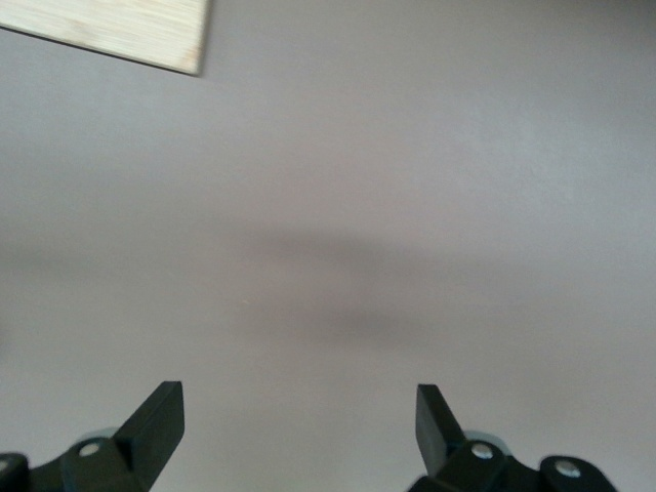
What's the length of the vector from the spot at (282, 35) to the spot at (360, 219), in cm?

About 20.0 centimetres apart.

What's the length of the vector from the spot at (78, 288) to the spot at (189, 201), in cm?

About 14.7 centimetres apart.

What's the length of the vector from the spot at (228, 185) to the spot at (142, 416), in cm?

About 31.1 centimetres apart.

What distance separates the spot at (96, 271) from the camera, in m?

About 0.406 metres from the camera.

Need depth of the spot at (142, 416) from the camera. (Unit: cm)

Its depth is about 12.2 centimetres.

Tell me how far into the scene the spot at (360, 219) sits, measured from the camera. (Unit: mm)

The spot at (360, 219) sits about 439 millimetres away.

